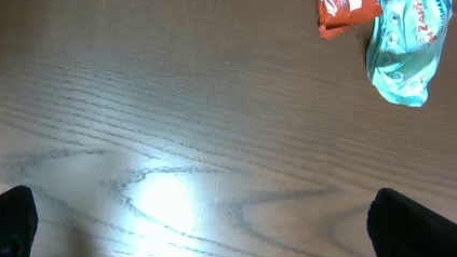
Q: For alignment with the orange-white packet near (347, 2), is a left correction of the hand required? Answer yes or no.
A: No.
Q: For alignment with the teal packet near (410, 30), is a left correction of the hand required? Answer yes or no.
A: No.
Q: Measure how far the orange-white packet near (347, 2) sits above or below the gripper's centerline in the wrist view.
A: 0.9 cm up.
